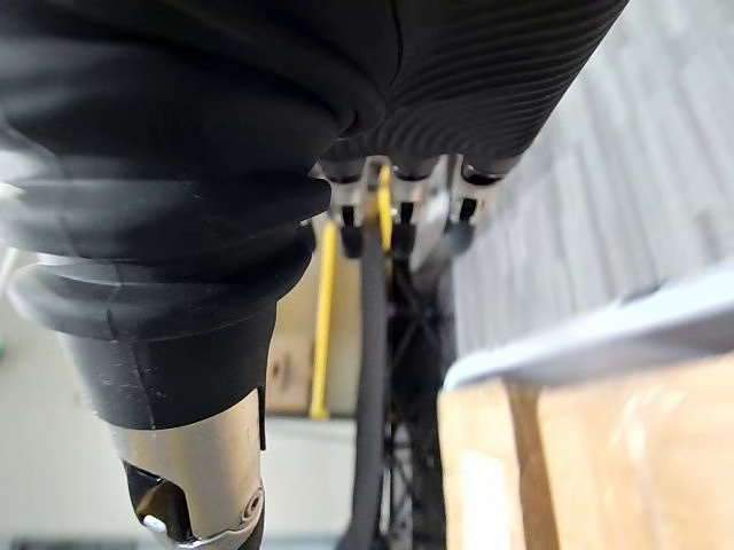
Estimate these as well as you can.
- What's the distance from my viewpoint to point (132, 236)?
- roughly 44mm
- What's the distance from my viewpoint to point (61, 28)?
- roughly 34mm
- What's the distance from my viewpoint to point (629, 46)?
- roughly 762mm
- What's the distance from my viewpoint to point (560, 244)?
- roughly 937mm
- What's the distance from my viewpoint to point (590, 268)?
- roughly 835mm
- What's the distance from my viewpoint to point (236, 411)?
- roughly 77mm
